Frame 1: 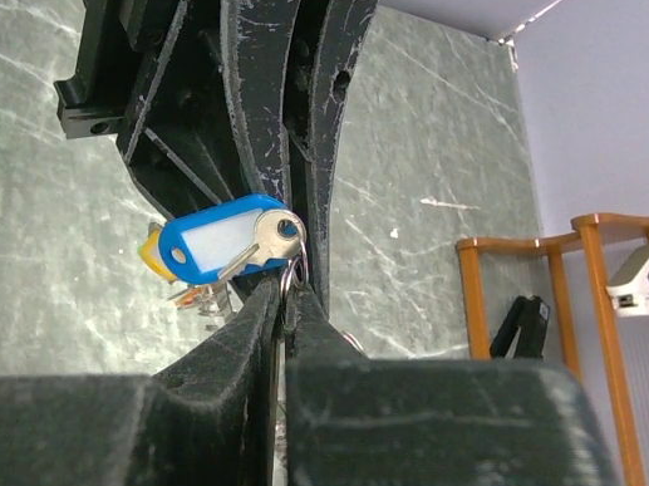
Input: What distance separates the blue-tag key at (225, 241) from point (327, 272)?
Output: roughly 0.037 m
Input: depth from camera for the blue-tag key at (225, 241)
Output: roughly 0.140 m
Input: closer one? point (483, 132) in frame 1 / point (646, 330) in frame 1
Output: point (646, 330) in frame 1
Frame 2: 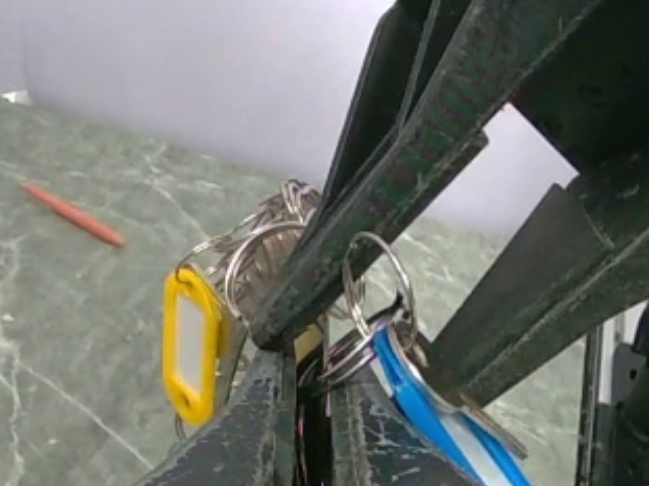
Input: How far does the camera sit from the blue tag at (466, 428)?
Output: roughly 0.125 m
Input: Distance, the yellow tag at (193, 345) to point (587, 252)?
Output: roughly 0.083 m
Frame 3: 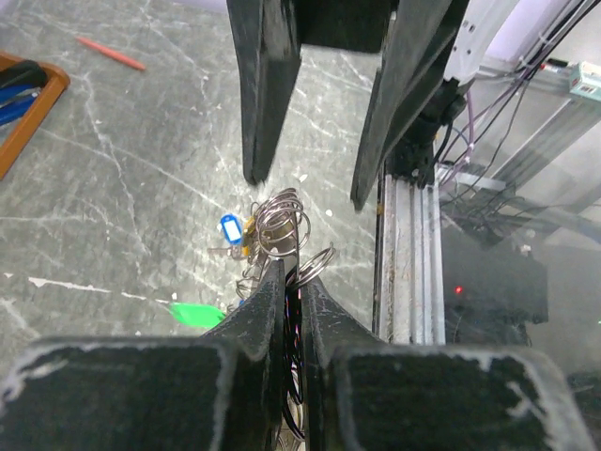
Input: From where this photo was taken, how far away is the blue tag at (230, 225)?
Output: roughly 0.511 m
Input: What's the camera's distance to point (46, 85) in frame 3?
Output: roughly 0.562 m
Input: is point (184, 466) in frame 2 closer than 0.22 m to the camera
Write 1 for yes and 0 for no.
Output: 1
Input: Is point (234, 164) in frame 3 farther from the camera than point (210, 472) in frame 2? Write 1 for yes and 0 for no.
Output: 1
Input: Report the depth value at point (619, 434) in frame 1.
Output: roughly 0.496 m
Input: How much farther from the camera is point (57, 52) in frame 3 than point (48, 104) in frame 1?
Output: 0.188 m
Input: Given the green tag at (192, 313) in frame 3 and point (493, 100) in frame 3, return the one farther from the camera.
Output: point (493, 100) in frame 3
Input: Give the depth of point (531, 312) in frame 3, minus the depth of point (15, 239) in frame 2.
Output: -0.208 m
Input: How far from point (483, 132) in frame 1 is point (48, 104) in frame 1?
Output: roughly 0.570 m
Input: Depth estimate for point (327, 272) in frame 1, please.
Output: roughly 0.161 m
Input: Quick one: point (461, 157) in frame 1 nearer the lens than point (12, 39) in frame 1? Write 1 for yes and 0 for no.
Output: 0
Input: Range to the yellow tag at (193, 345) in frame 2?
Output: roughly 0.168 m
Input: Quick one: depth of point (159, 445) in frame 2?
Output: roughly 0.559 m
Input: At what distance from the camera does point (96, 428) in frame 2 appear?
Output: roughly 0.564 m
